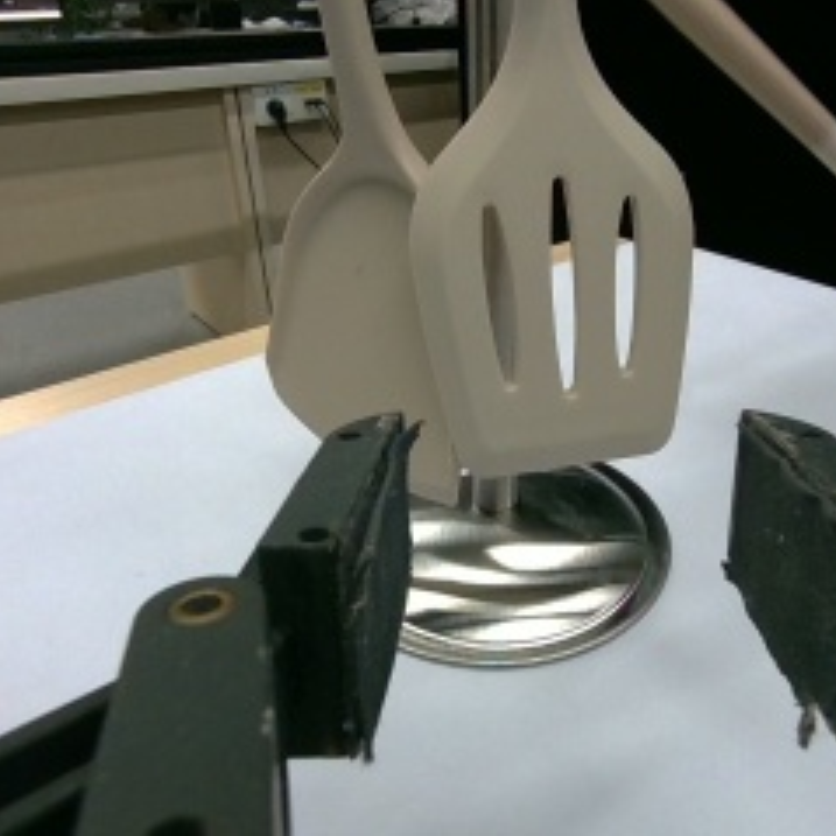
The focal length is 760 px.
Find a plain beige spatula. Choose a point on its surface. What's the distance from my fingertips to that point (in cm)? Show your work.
Where the fingertips would meet: pixel (579, 459), depth ≈ 11.2 cm
Plain beige spatula: pixel (550, 134), depth ≈ 18.1 cm
Ahead = object depth − fingertip depth = 18.1 − 11.2 = 6.9 cm
Right of the fingertips ≈ 0.0 cm
Down from the fingertips ≈ -7.4 cm
Total distance = √(ahead² + right² + down²) = √(6.9² + 0.0² + (-7.4)²) = 10.1 cm
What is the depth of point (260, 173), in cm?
144.8
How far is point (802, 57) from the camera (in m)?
1.066
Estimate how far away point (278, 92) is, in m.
1.405
